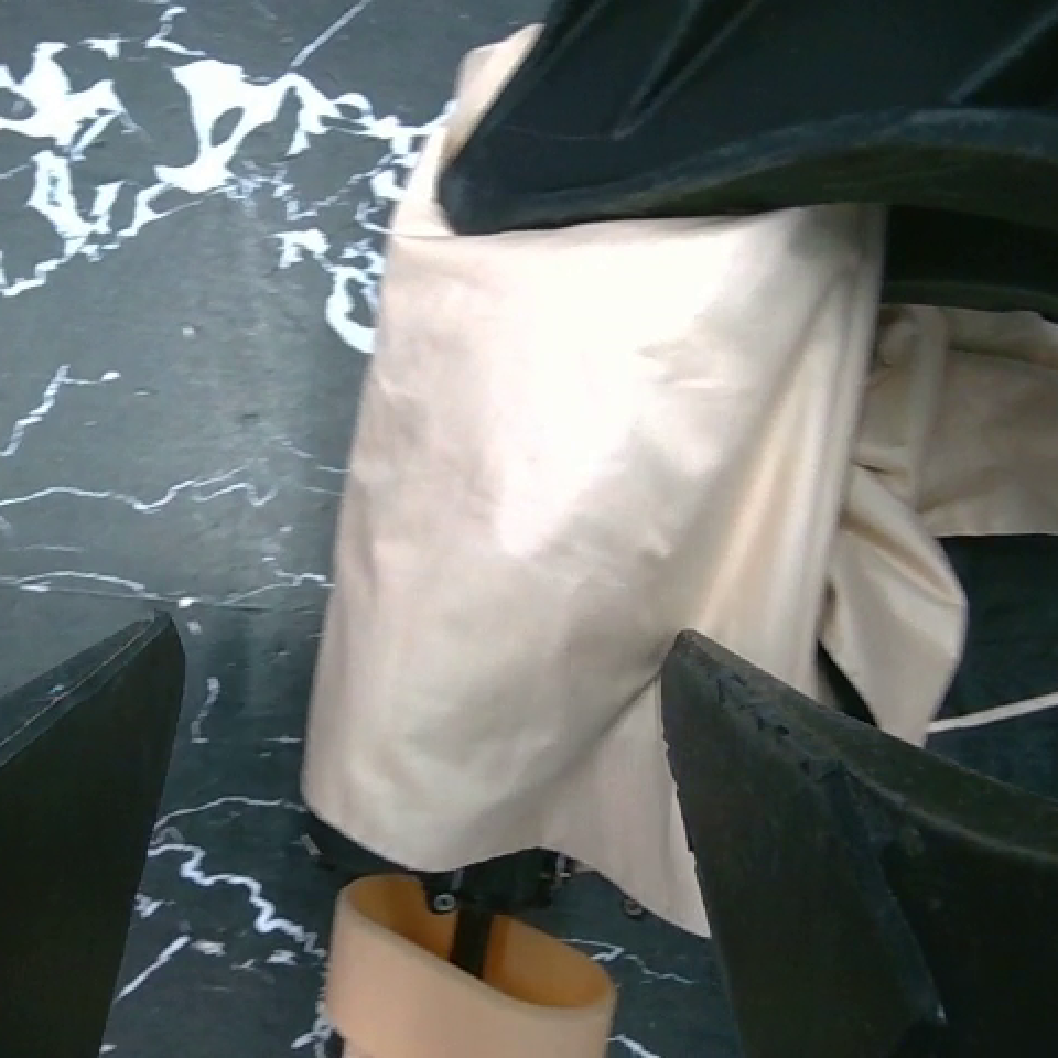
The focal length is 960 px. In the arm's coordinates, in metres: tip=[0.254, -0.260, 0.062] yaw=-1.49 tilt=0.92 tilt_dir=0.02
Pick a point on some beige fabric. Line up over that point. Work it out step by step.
Beige fabric: pixel (671, 452)
Where the gripper would land: (415, 651)
Gap right in the picture ≈ 0.032 m
Gap up in the picture ≈ 0.028 m
Picture right, in the arm's axes = (cos(yaw), sin(yaw)) = (cos(-1.49), sin(-1.49)) = (0.081, -0.997)
Picture up, in the arm's axes = (-sin(yaw), cos(yaw)) = (0.997, 0.081)
Move = gap right · picture right + gap up · picture up = 0.032 · (0.081, -0.997) + 0.028 · (0.997, 0.081) = (0.031, -0.030) m
New position = tip + move = (0.254, -0.260) + (0.031, -0.030) = (0.285, -0.290) m
Distance to move = √(0.031² + (-0.030)²) = 0.043 m
Lined up before moving (within 0.02 m)? 0.043 ≥ 0.02, so no
